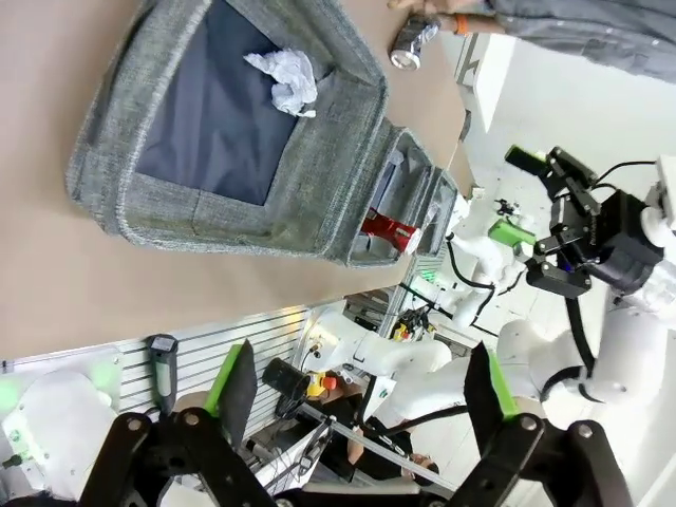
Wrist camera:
Of the spot at <396, 304> and the spot at <412, 174>, the lower depth value goes to the spot at <412, 174>.
The distance between the camera and the spot at <454, 431> comes out to three thousand five hundred twenty-nine millimetres.
Judging by eye, the spot at <138, 130> is one hundred seventy-seven millimetres from the camera.
Taking depth into account, the spot at <401, 462> and the spot at <337, 102> are one thousand one hundred forty-four millimetres apart.
In terms of distance to the camera, between the spot at <337, 102> and the spot at <401, 462> the larger belongs to the spot at <401, 462>.
Taking depth into account, the spot at <412, 174> and the spot at <138, 130> are six hundred forty-nine millimetres apart.
Measured from the camera, the spot at <229, 429> is one hundred six millimetres away.
